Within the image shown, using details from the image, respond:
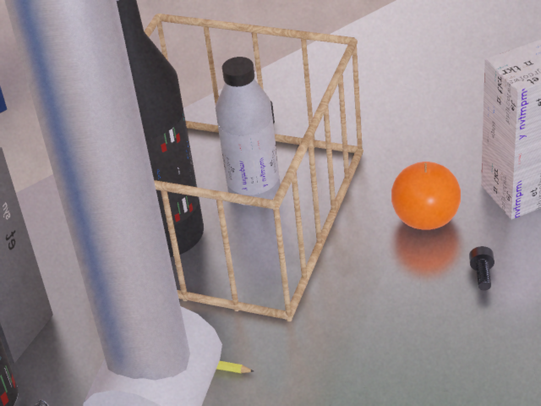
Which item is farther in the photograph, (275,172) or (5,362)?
(275,172)

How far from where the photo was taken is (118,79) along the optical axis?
2.409ft

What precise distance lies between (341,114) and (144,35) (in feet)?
0.74

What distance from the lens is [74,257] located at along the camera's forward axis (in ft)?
4.10

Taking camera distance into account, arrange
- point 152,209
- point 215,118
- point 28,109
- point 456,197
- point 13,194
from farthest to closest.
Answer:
point 28,109, point 215,118, point 456,197, point 13,194, point 152,209

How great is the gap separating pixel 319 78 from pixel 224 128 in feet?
0.78

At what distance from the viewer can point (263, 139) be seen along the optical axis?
1231mm

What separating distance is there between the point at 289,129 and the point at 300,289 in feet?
0.80

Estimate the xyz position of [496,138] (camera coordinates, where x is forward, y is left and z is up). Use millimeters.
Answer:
(1201, -214, 61)

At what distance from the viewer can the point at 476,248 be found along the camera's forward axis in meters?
1.18

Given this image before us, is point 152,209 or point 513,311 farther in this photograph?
point 513,311

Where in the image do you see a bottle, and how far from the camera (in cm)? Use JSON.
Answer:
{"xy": [247, 132], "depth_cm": 121.7}

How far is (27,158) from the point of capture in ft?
8.91

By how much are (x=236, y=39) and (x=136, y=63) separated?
6.180 feet

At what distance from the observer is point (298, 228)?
1.15 meters

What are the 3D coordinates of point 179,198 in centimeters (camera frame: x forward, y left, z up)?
(119.7, 8.6, 0.4)

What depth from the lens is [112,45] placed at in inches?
28.31

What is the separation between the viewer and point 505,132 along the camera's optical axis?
3.864ft
